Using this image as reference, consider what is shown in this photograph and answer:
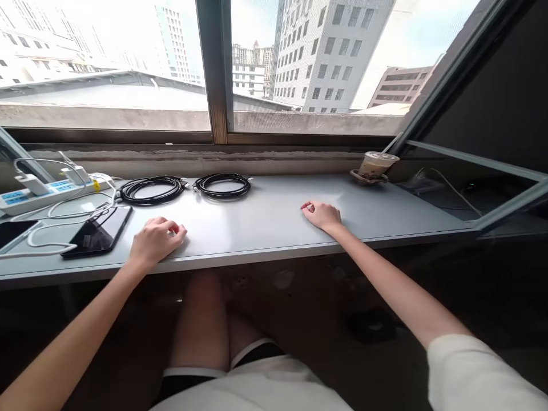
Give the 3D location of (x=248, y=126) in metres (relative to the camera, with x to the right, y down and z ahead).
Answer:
(-0.269, -1.083, 1.835)

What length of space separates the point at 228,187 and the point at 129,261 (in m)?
0.365

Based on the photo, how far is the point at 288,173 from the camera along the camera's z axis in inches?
25.96

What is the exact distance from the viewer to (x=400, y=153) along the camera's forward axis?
71.5cm

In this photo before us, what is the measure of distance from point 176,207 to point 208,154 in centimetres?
26.1

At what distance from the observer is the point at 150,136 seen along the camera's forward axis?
0.601 metres

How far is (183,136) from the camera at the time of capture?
2.060ft

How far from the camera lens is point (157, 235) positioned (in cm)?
28.9

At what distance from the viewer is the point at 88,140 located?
56.2cm

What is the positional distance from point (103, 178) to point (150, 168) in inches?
5.46

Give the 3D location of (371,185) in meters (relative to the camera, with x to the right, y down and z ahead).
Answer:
(0.330, -0.090, 0.654)

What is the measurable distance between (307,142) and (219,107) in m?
0.333

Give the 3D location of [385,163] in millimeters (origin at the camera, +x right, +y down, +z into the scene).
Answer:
(345, -173, 602)

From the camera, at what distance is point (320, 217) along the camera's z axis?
41.1 centimetres

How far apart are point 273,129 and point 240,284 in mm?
1893

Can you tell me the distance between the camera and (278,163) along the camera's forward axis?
64.5 centimetres

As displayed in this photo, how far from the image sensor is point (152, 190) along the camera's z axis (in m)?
0.485
